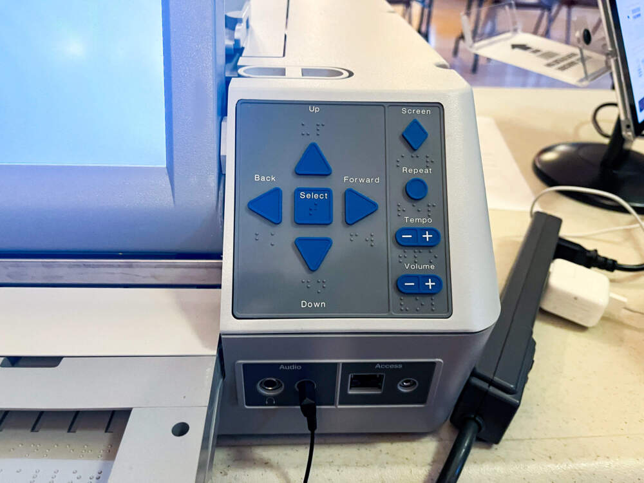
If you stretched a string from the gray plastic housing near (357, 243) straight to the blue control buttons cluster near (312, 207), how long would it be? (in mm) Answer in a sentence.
The actual distance between the gray plastic housing near (357, 243) and the blue control buttons cluster near (312, 207) is close to 24 millimeters.

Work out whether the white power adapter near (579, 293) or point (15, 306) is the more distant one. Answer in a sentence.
Between the white power adapter near (579, 293) and point (15, 306), the one lying at greater depth is the white power adapter near (579, 293).

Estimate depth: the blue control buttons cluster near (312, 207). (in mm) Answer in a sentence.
The blue control buttons cluster near (312, 207) has a depth from the camera of 268 millimeters.

